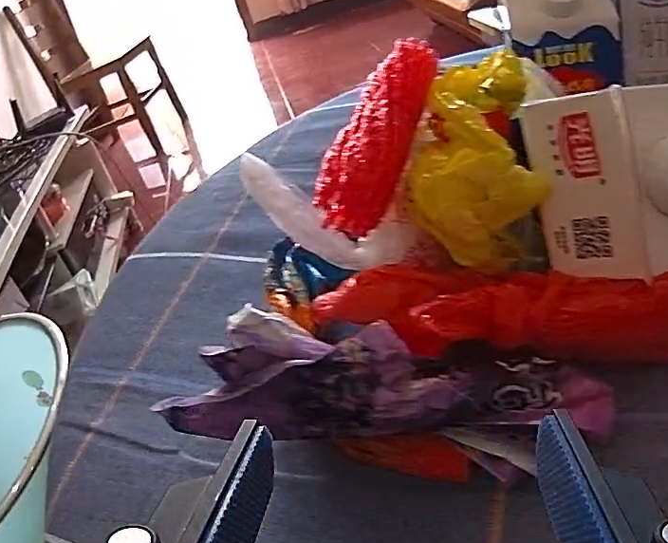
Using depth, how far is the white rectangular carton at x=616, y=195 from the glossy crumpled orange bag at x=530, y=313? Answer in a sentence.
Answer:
My estimate is 5.5 centimeters.
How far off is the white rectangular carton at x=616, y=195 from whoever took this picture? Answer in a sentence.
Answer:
The depth is 19.1 centimeters.
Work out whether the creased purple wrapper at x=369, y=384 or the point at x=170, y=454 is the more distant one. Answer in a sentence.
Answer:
It's the point at x=170, y=454.
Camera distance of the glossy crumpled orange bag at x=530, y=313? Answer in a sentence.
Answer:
Its depth is about 18.6 centimeters.
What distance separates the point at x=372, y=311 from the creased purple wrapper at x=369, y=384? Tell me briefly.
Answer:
4.0 centimeters or so.
